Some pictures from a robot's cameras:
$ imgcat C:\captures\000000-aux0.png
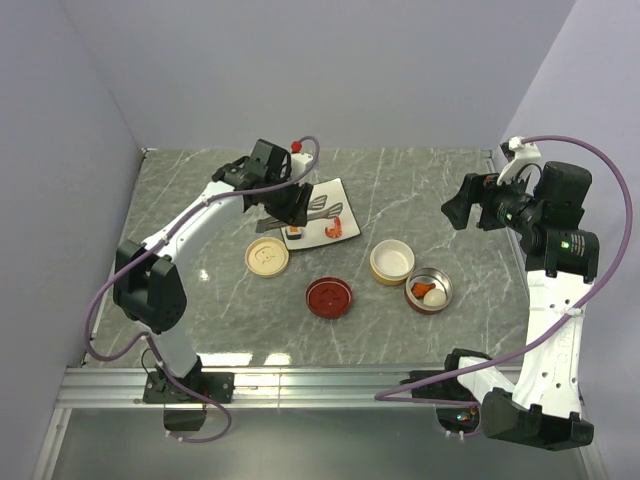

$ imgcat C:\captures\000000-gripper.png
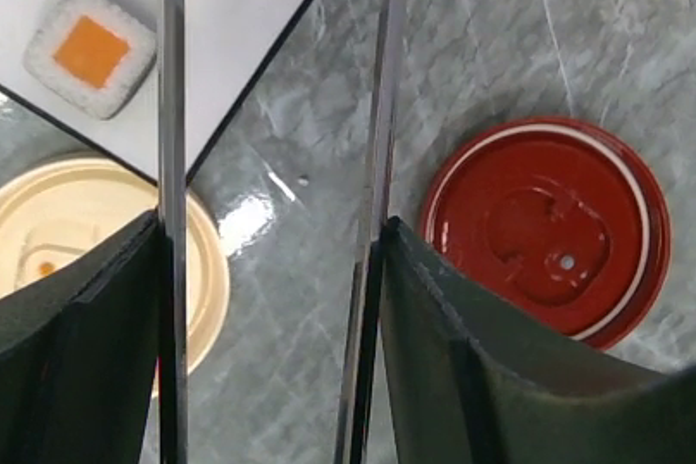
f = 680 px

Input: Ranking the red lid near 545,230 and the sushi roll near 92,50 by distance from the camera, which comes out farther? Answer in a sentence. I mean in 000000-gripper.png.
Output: The red lid is further.
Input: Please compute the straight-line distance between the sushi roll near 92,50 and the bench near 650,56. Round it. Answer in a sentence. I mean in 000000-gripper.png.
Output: It's about 27 centimeters.
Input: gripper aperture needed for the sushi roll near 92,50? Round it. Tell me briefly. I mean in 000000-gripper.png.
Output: Probably around 4 centimeters.
